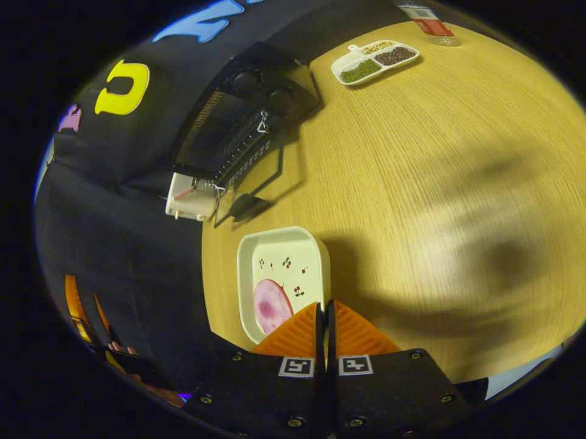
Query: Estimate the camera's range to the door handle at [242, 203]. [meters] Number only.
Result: 0.320
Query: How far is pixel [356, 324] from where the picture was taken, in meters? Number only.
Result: 0.100
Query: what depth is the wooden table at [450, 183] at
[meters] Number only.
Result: 0.121
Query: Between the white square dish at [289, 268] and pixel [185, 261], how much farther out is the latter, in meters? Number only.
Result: 0.498
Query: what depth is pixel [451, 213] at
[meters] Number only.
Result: 0.118
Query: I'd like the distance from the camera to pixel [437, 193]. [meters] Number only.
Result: 0.130
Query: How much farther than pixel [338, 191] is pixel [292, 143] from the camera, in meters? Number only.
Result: 0.101
